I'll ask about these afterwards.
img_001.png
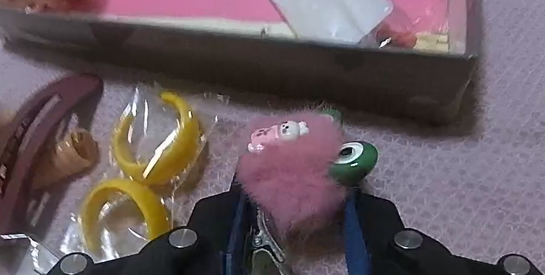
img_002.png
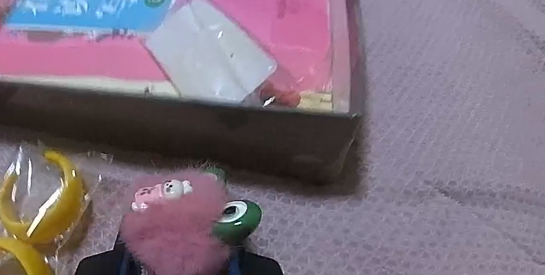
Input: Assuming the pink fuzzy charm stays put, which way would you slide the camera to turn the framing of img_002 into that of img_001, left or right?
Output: left
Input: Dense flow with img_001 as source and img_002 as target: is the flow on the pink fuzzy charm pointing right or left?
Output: left
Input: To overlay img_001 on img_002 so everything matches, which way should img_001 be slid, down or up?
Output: down
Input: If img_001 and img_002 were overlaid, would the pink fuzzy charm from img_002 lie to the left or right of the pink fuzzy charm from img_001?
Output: left
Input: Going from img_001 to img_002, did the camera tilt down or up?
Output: up
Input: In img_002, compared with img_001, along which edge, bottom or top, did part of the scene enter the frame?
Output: top
